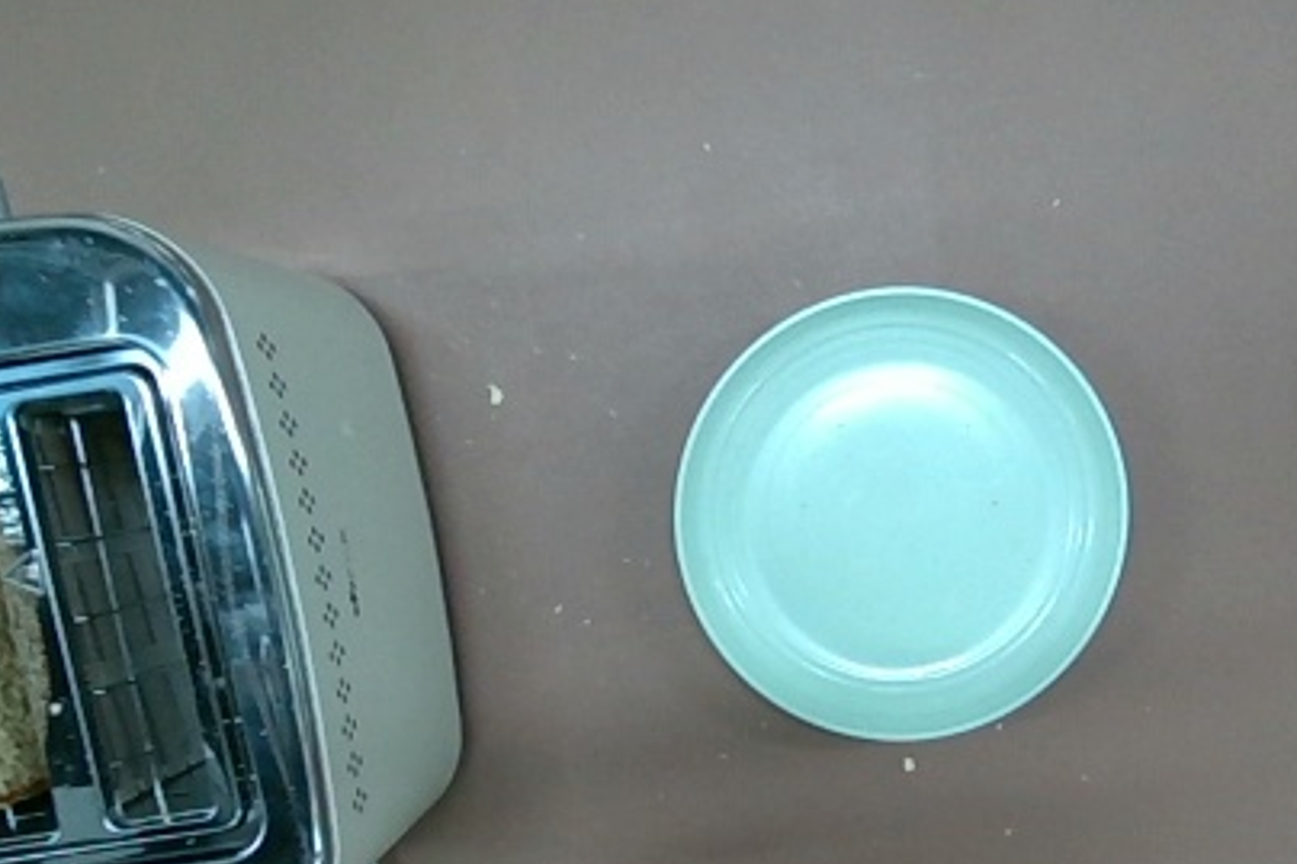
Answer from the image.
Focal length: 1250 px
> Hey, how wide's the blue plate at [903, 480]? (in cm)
20
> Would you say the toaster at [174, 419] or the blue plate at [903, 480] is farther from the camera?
blue plate
